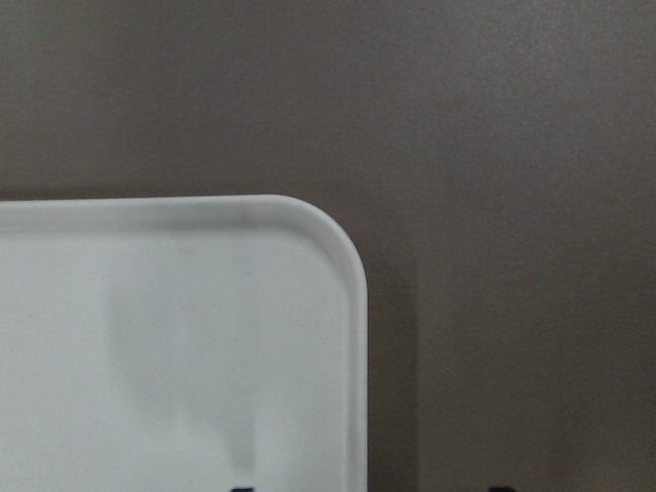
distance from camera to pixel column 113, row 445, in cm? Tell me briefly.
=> Close to 17.6 cm.
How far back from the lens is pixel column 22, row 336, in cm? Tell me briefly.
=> It's roughly 18.5 cm from the lens.
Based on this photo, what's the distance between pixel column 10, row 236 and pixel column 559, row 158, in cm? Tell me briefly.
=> 21.0 cm
